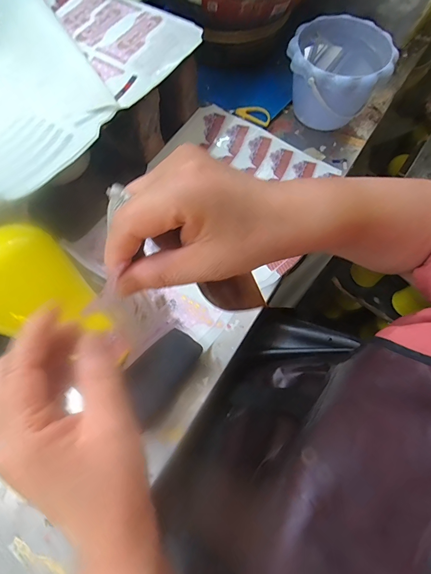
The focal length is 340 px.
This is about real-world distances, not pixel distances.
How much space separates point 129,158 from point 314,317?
733 millimetres

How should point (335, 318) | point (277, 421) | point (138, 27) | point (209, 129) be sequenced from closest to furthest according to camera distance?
1. point (277, 421)
2. point (138, 27)
3. point (209, 129)
4. point (335, 318)

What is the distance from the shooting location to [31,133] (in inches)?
16.00

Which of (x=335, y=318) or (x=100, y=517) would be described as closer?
(x=100, y=517)

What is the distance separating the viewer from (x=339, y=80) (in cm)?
47.4

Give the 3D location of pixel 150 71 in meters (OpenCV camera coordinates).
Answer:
(-0.086, -0.285, 0.443)

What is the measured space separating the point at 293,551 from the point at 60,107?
50.5cm

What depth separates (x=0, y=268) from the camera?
0.308 metres

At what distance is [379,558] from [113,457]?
0.149 m

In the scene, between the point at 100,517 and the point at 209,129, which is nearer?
the point at 100,517

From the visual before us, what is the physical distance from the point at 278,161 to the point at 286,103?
12.6 centimetres

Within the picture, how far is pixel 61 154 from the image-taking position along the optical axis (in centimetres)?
39.2

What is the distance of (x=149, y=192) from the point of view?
17.0 cm

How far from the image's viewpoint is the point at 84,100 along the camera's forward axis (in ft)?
1.370

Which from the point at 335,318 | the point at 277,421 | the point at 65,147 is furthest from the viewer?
the point at 335,318

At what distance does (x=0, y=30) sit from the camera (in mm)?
474

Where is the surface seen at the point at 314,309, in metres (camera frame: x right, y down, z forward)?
(0.303, 0.070, 1.027)

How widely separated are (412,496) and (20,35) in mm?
660

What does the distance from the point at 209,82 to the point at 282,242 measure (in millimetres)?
560

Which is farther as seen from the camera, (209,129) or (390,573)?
(209,129)

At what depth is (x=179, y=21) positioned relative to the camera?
0.480 meters

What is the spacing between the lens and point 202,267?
198mm

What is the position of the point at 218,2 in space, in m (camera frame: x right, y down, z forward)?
(0.004, -0.411, 0.484)
